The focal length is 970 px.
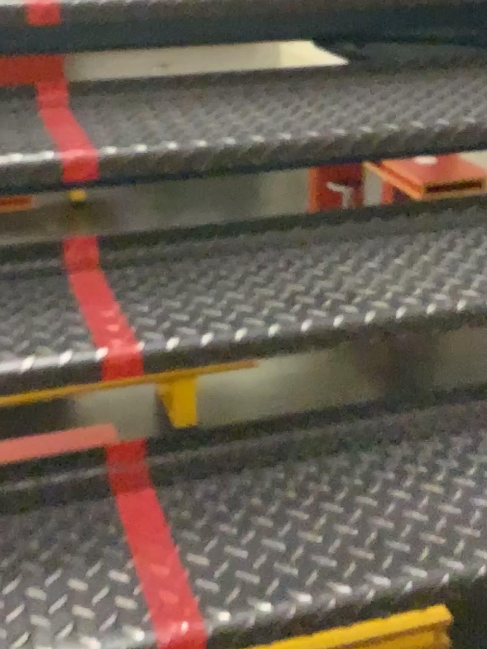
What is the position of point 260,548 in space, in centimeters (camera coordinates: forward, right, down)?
(111, 2, 25)

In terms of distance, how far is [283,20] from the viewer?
1768mm

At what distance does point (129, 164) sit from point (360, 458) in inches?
20.6

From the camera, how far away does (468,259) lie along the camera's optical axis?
1.43m

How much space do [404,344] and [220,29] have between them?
76 cm

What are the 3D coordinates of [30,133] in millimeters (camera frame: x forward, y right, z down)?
(1478, -328, -294)

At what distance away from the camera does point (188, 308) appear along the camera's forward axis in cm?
129

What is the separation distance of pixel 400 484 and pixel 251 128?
587mm

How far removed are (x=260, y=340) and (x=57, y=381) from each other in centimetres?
26

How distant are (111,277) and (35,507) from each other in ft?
1.13

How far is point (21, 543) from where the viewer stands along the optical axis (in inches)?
44.5

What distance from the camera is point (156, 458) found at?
128cm

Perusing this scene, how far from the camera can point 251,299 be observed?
132cm

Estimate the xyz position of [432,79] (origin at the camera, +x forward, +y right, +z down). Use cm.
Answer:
(169, 33, -43)

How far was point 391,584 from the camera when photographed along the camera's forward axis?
1069 millimetres

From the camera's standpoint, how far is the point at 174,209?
5.08 feet

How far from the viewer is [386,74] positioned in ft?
5.58
